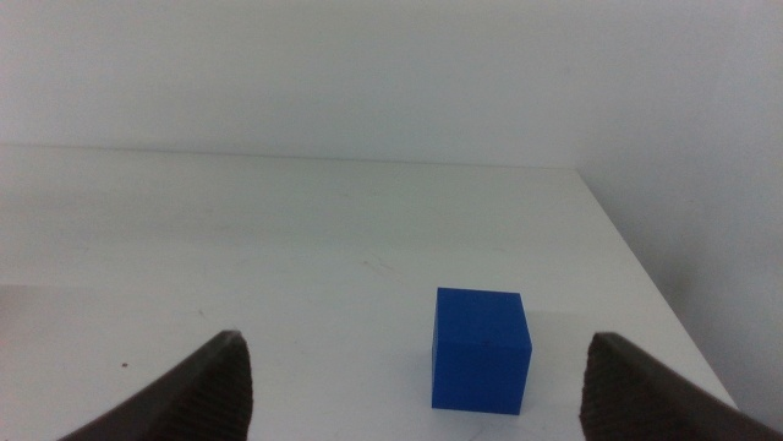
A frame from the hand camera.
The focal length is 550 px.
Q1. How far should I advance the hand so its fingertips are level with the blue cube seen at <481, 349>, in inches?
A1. It's 5.8 in.

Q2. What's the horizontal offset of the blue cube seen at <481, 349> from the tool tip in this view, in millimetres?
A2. Looks like 41 mm to the right.

